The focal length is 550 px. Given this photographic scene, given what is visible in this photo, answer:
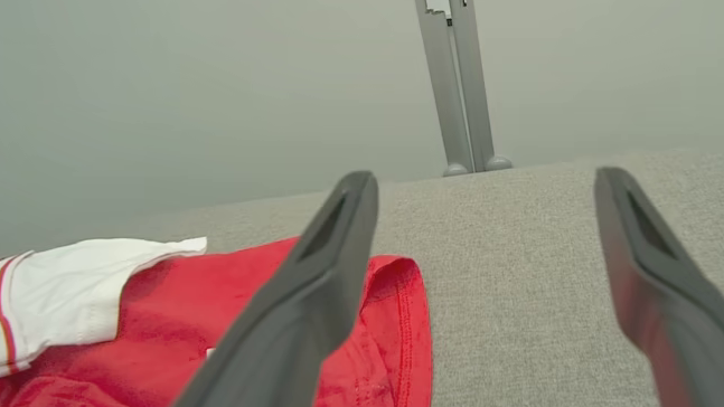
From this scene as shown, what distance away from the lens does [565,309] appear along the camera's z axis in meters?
0.313

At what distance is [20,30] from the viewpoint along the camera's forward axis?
2.806 feet

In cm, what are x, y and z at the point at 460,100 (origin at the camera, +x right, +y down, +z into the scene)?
(14.1, -14.8, 77.3)

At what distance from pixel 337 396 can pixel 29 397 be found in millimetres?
158

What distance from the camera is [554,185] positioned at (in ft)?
1.482

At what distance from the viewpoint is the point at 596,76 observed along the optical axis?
714 mm

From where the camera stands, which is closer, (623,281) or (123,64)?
(623,281)

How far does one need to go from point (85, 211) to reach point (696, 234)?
3.053 ft

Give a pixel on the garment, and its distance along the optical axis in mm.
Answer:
(87, 390), 315 mm

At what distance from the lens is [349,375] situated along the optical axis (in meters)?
0.288

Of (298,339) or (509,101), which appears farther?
(509,101)

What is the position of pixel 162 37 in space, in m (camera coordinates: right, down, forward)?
(-0.276, -0.236, 0.816)

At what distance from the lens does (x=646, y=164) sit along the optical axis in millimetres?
449

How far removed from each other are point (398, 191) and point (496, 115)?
1.080 ft

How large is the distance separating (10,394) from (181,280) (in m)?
0.094

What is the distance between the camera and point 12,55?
34.58 inches

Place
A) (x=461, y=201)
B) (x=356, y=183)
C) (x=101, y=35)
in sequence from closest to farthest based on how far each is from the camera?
(x=356, y=183) < (x=461, y=201) < (x=101, y=35)

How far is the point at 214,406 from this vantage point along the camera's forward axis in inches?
2.75
